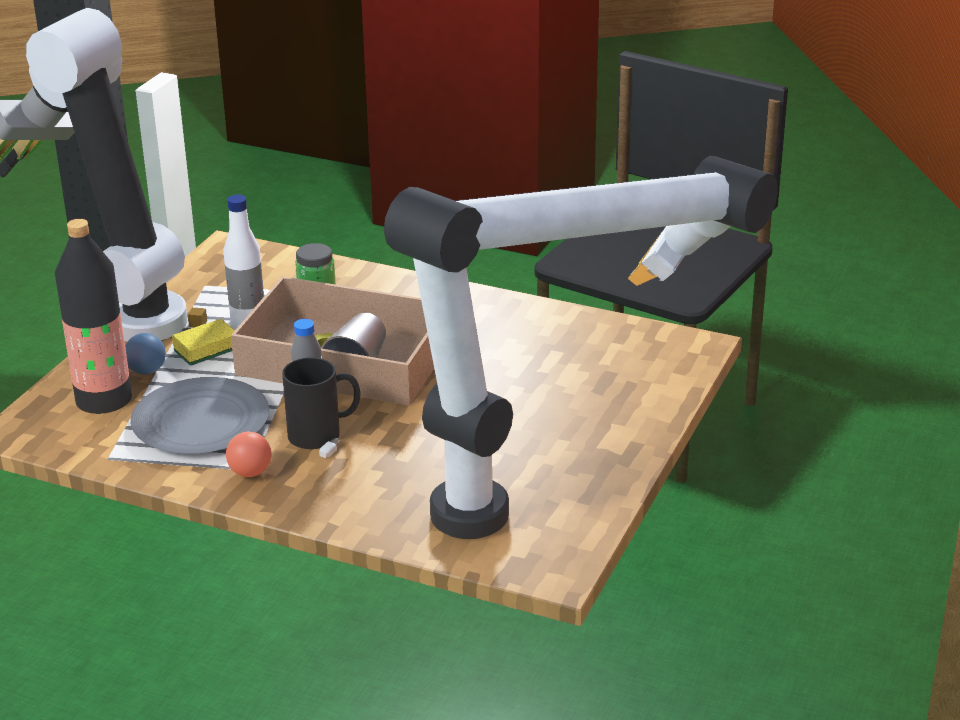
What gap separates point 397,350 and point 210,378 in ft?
1.014

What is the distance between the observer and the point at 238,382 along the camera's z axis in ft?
9.170

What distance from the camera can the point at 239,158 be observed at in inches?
222.56

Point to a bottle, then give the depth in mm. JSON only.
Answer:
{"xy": [92, 324], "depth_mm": 2666}

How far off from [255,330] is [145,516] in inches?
51.37

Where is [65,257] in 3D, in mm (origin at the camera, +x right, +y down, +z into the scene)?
(-618, -153, 2633)

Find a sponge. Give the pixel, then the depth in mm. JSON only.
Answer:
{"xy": [203, 342], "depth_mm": 2868}

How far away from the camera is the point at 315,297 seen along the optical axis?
2954 millimetres

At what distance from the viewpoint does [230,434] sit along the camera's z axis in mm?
2684

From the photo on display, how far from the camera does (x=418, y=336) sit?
292.8cm

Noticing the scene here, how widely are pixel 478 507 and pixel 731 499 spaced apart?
67.49 inches

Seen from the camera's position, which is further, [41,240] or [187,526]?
[41,240]

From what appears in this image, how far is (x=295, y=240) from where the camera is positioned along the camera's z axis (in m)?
5.177

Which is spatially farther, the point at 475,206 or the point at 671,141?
the point at 671,141

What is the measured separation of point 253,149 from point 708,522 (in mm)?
2361

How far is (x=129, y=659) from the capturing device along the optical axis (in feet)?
11.932

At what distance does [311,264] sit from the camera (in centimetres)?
293.8

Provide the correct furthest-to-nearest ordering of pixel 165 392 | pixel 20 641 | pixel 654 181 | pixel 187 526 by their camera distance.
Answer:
pixel 187 526
pixel 20 641
pixel 165 392
pixel 654 181

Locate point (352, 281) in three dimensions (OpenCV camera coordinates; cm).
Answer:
(-22.4, -13.8, 309.6)
